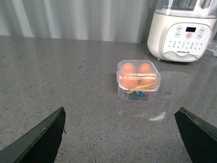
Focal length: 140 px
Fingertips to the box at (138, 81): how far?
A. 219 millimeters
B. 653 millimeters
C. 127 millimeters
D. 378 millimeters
A

